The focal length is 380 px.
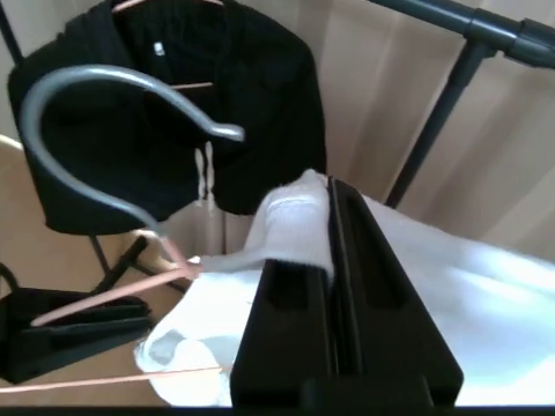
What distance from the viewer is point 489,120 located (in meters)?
0.66

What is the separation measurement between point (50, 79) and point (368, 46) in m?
0.47

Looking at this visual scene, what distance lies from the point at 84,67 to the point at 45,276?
1.19 metres

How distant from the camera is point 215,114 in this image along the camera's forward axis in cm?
59.9

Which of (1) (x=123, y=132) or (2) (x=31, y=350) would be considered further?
(1) (x=123, y=132)

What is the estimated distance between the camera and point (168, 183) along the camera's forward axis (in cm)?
63.4

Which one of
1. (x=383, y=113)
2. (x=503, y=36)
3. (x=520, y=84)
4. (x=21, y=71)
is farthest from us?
(x=383, y=113)

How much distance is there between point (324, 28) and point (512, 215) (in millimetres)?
523

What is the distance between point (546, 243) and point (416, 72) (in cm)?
45.2

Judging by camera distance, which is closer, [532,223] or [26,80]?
[26,80]

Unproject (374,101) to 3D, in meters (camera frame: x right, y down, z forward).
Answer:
(0.181, -0.203, 0.710)

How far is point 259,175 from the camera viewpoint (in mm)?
736

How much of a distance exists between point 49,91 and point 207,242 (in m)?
0.87

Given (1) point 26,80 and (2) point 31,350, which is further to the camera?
(1) point 26,80

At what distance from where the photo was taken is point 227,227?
3.937 feet

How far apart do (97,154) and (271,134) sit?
279 millimetres

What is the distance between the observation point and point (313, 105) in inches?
26.27

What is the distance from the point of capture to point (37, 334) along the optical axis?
22.7 centimetres

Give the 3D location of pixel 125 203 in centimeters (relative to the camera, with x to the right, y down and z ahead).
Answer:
(-25.9, -0.7, 64.9)

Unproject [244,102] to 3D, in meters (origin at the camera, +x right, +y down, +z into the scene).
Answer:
(-0.053, -0.167, 0.596)

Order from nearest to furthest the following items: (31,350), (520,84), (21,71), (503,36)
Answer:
1. (31,350)
2. (503,36)
3. (21,71)
4. (520,84)

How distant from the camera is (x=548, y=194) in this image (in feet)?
2.23

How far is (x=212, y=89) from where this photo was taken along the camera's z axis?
58.0cm
